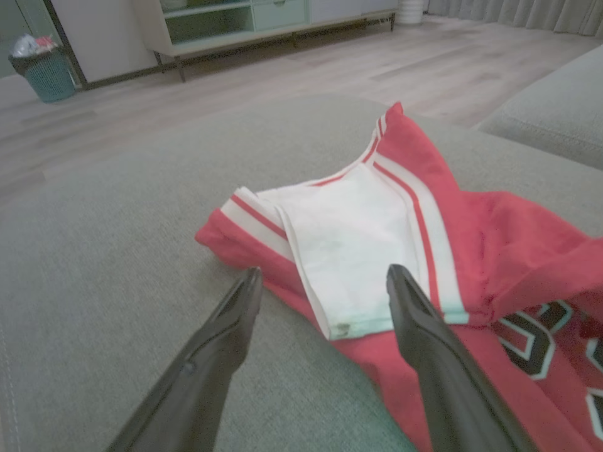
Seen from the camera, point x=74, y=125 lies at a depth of 151.4 cm.
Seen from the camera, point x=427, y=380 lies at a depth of 7.0 cm.
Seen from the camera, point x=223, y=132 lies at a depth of 38.0 cm.
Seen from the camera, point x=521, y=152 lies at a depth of 29.0 cm.
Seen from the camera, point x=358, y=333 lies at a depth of 13.2 cm.
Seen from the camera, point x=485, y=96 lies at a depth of 145.4 cm.
